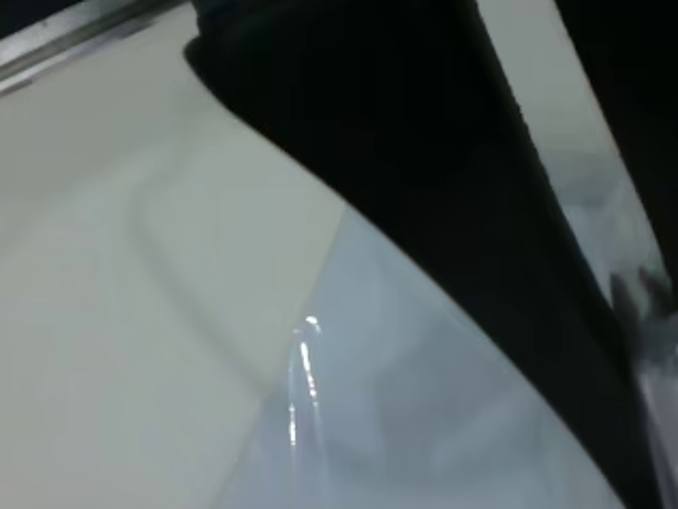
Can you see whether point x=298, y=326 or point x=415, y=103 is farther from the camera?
point x=298, y=326
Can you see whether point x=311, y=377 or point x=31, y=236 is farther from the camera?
point x=31, y=236
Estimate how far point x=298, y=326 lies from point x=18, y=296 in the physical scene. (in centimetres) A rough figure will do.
9
